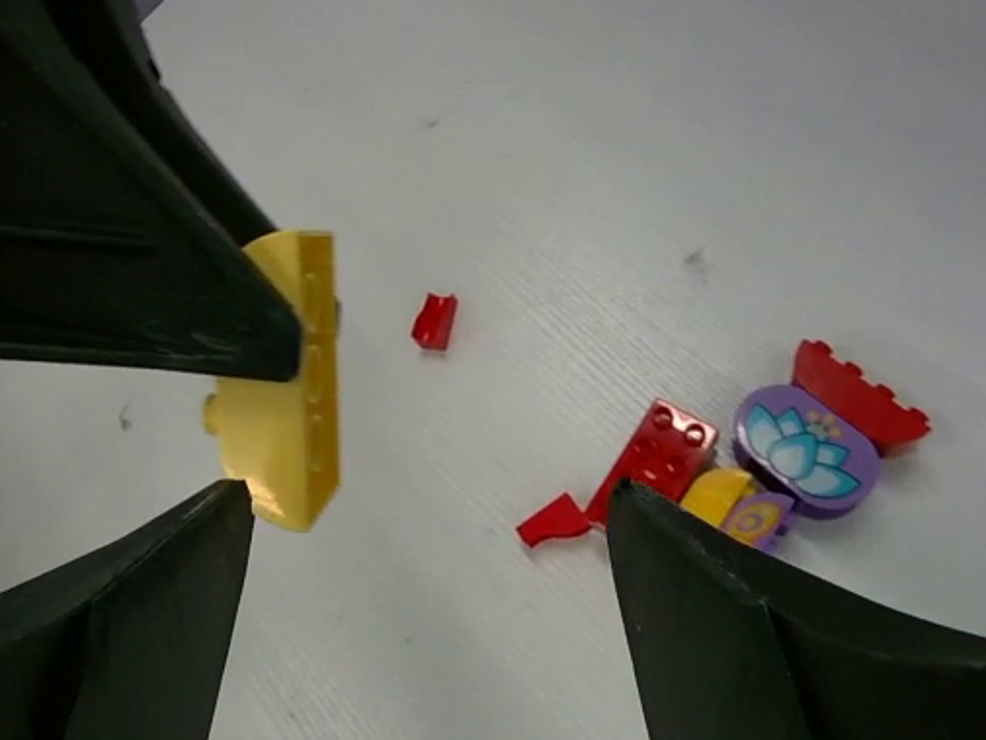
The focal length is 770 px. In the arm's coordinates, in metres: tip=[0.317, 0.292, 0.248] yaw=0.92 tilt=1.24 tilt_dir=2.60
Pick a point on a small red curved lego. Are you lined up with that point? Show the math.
Small red curved lego: at (836, 383)
Going straight down, the gripper lands at: (582, 611)
Gap right in the picture ≈ 0.121 m
Gap up in the picture ≈ 0.089 m
Picture right, in the arm's axes = (cos(yaw), sin(yaw)) = (cos(0.92), sin(0.92)) = (0.606, 0.796)
Picture up, in the arm's axes = (-sin(yaw), cos(yaw)) = (-0.796, 0.606)
Move = gap right × picture right + gap up × picture up = 0.121 × (0.606, 0.796) + 0.089 × (-0.796, 0.606) = (0.002, 0.150) m
Target = tip + move = (0.317, 0.292) + (0.002, 0.150) = (0.319, 0.442) m
Distance to move = √(0.002² + 0.150²) = 0.150 m
Lined up (within 0.02 m)? 0.150 ≥ 0.02, so no
